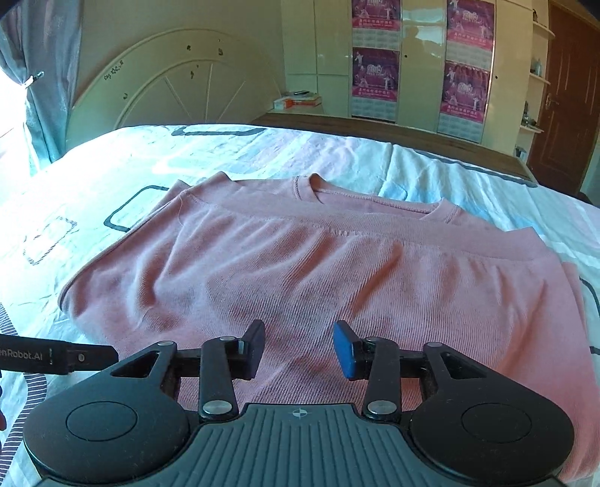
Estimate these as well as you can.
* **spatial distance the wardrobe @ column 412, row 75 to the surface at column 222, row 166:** 2.13 m
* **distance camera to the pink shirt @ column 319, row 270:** 0.23 m
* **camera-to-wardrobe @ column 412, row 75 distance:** 1.75 m
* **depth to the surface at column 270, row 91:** 1.96 m
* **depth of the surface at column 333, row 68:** 1.96 m
